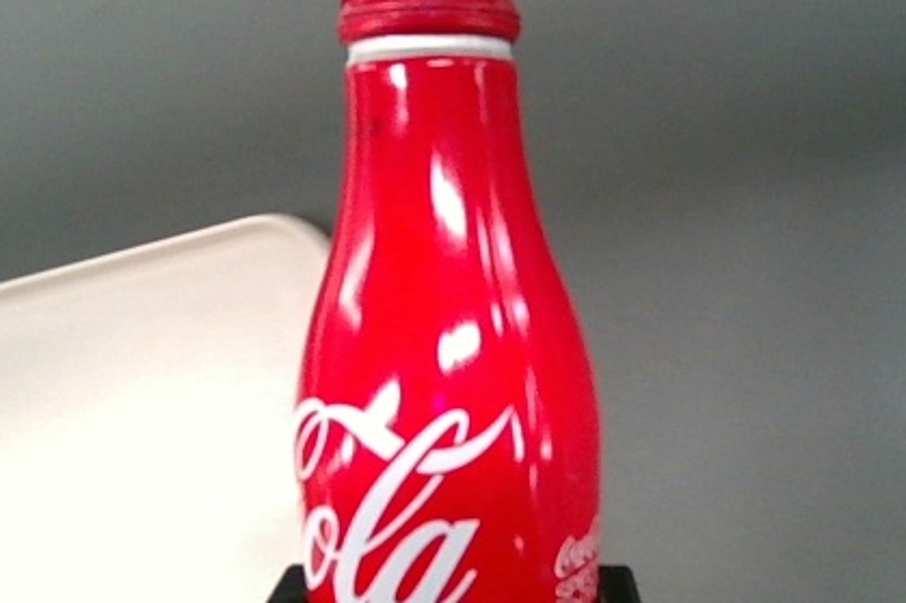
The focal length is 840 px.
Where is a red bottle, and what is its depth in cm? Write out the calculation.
Position in the image: (444, 422)
Endpoints: (301, 374), (589, 374)
Apparent size = 589 − 301 = 288 px
Physical size ≈ 4.3 cm
Depth = focal length × physical size / apparent size = 840 × 4.3 / 288 = 12.5 cm
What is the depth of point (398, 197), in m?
0.117
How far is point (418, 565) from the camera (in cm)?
11.8
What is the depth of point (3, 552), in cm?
38.6
